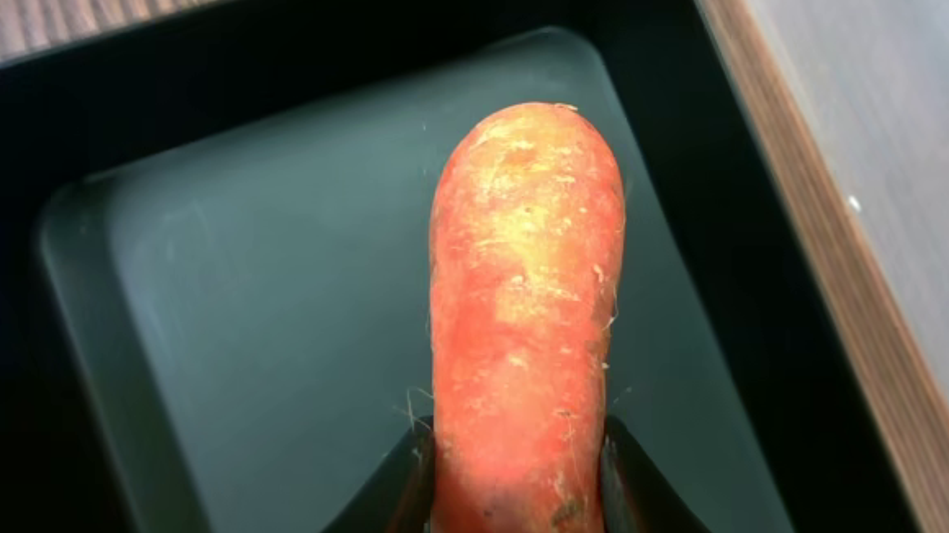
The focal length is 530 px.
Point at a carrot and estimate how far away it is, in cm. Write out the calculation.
Location: (527, 213)
Endpoints: (432, 326), (609, 326)
Span in pixels = 609 − 432 = 177 px
Actual span ≈ 3.1 cm
Distance from the camera = focal length × actual span / span in pixels = 530 × 3.1 / 177 = 9.3 cm
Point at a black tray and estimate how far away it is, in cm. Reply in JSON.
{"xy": [224, 254], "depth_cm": 14.7}
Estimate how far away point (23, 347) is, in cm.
13.2
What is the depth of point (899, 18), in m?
0.18
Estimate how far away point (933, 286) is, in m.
0.17
